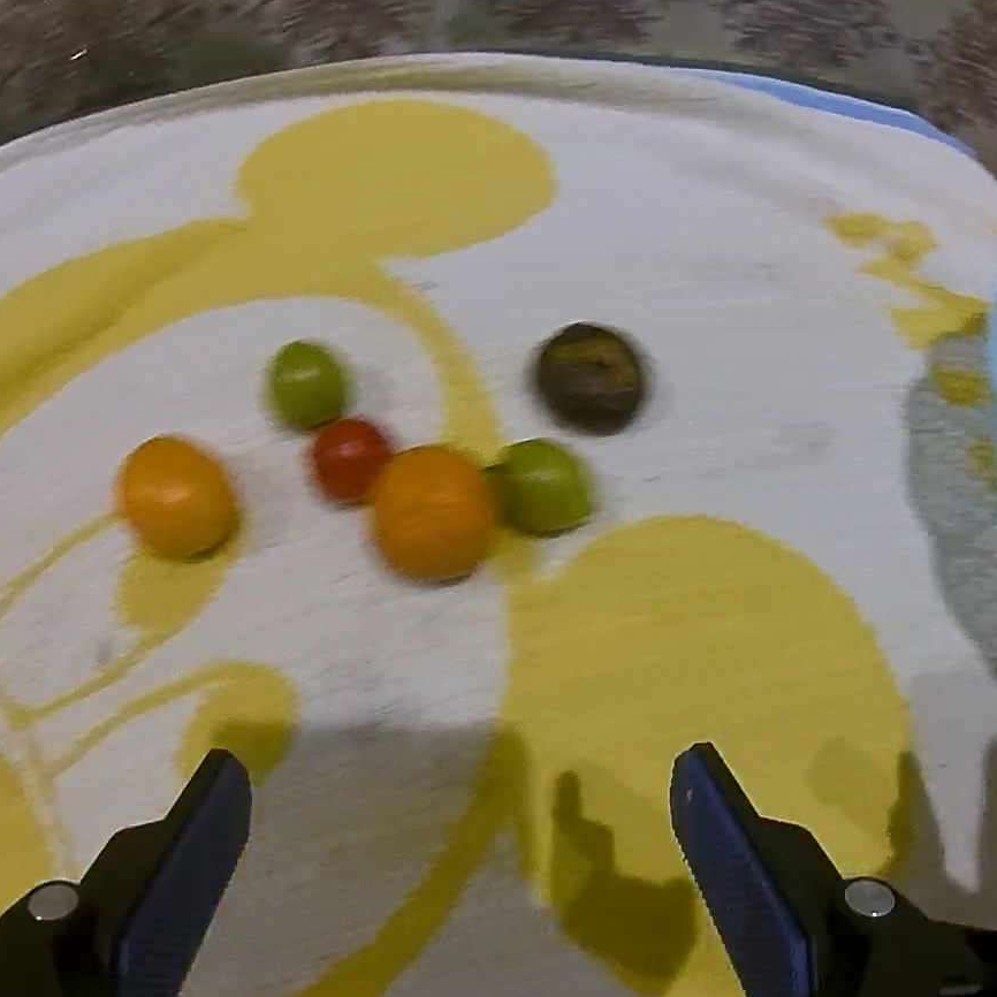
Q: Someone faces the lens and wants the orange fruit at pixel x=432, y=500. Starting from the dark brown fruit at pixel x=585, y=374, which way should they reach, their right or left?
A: right
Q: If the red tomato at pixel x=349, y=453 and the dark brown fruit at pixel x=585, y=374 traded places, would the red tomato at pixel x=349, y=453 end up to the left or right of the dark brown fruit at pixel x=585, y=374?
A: right
